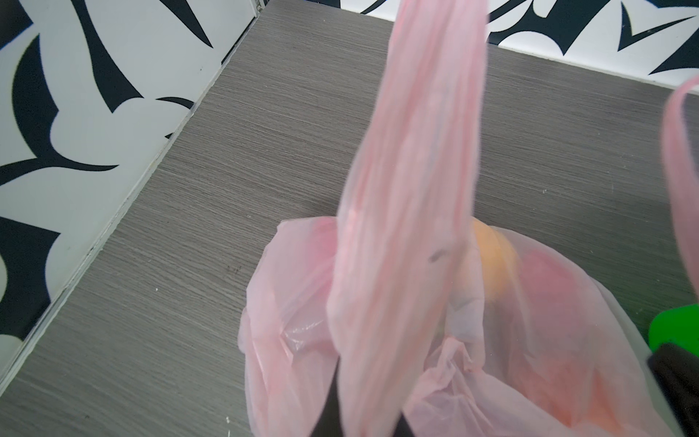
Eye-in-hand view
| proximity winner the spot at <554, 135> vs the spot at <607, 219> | spot at <607, 219> |
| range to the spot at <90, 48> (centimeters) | 28.1 |
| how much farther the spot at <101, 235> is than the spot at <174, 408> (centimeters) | 5.9 |
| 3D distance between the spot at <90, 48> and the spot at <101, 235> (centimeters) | 20.2 |
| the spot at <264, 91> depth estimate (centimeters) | 35.6 |
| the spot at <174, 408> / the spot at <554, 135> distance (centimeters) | 52.0 |
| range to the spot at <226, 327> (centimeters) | 24.7 |
